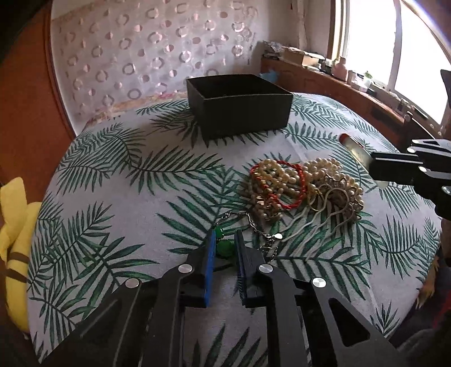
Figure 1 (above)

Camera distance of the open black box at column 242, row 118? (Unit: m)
0.205

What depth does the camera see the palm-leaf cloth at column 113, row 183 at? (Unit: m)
0.167

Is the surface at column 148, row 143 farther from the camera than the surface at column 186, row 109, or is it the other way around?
surface at column 186, row 109

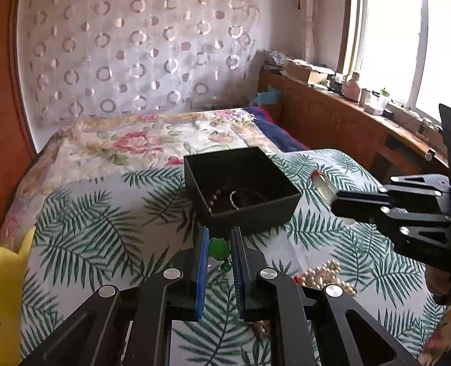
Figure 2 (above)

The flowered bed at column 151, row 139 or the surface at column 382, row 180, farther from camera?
surface at column 382, row 180

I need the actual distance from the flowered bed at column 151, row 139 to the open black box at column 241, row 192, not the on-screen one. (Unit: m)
0.885

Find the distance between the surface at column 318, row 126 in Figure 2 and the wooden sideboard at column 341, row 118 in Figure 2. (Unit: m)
0.237

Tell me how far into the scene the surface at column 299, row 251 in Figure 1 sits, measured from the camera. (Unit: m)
0.122

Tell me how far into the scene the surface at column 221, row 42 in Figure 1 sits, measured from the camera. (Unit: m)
1.432

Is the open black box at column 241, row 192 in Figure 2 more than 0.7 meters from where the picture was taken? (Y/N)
N

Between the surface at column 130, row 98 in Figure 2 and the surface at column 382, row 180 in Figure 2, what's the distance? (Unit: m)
2.326

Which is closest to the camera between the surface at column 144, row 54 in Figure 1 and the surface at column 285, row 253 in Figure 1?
surface at column 285, row 253 in Figure 1

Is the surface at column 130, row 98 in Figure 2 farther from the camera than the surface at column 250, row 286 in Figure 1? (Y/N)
Y

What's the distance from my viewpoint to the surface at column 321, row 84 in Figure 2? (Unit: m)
1.587

